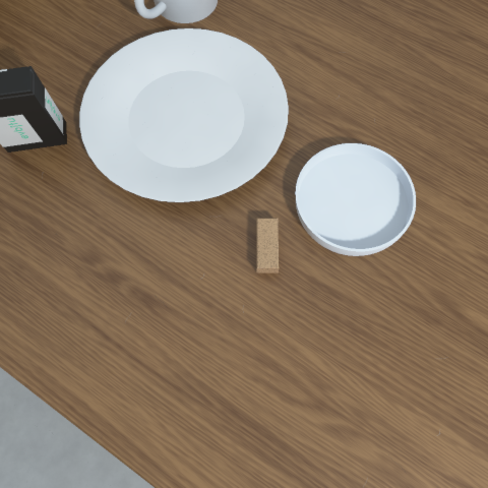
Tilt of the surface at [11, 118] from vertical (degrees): 0 deg
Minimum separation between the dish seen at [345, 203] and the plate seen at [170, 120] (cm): 3.2 centimetres
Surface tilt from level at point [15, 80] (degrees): 0 deg
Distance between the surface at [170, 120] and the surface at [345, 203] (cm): 20.6 centimetres
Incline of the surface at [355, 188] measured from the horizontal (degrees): 0 deg
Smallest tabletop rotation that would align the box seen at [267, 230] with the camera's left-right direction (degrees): 90 deg
